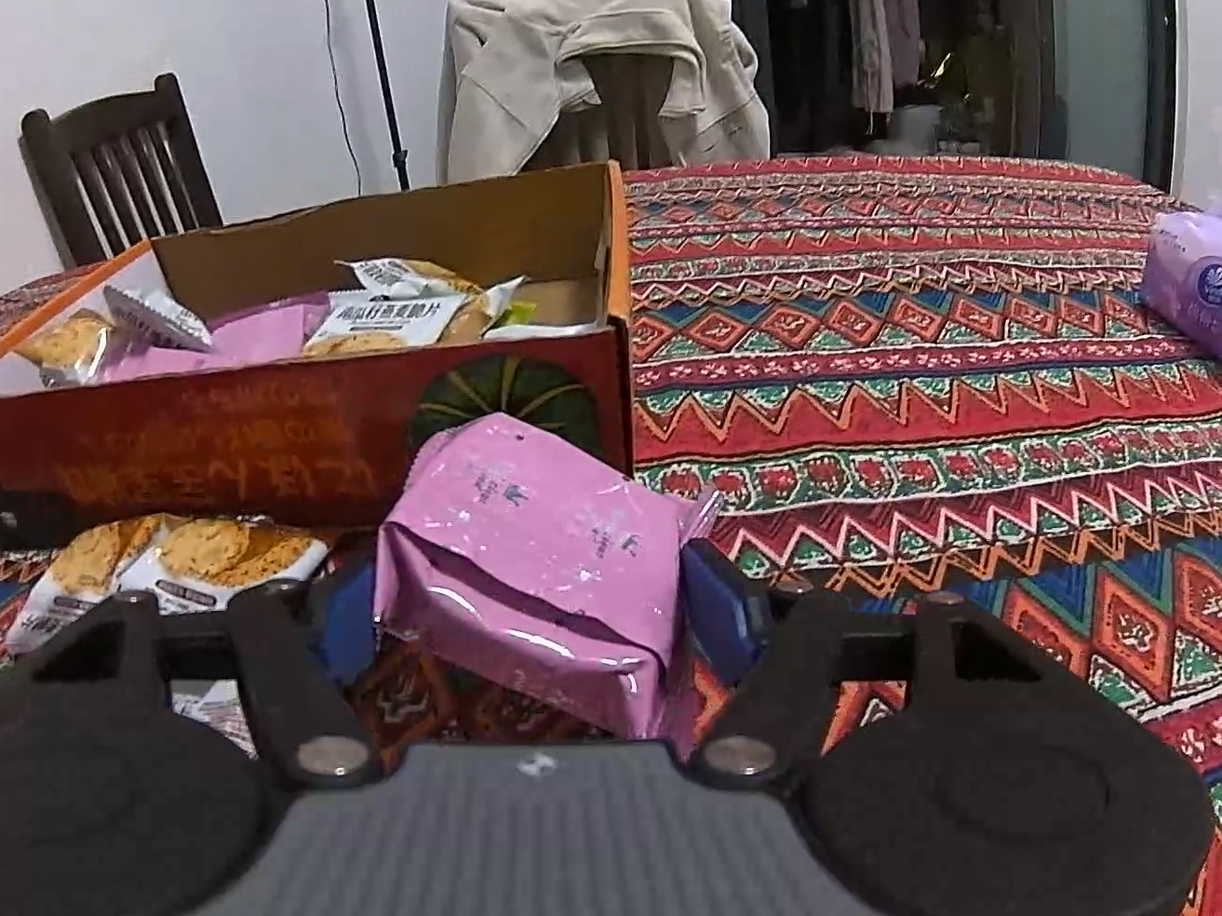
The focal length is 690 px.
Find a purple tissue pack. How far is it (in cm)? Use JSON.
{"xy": [530, 568], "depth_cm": 12.4}
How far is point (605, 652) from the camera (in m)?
0.115
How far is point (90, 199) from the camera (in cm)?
86.1
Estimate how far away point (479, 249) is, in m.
0.409
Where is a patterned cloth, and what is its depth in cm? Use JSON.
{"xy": [918, 370], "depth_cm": 27.3}
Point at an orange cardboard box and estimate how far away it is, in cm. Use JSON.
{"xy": [297, 441], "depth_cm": 21.6}
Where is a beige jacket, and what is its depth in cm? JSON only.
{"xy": [515, 50], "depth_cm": 106.3}
